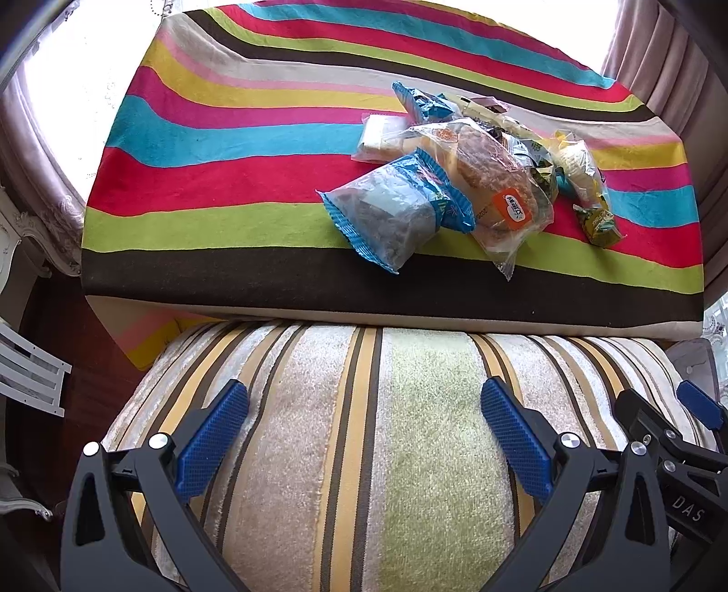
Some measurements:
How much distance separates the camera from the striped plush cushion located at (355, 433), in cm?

9.7 centimetres.

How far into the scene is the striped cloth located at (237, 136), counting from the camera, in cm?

24.7 centimetres.

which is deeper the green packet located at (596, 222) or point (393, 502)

The green packet located at (596, 222).

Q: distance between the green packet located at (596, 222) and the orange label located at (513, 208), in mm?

137 millimetres.

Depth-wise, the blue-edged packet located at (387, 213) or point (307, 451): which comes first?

Point (307, 451).

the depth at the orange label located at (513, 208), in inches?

6.3 inches.

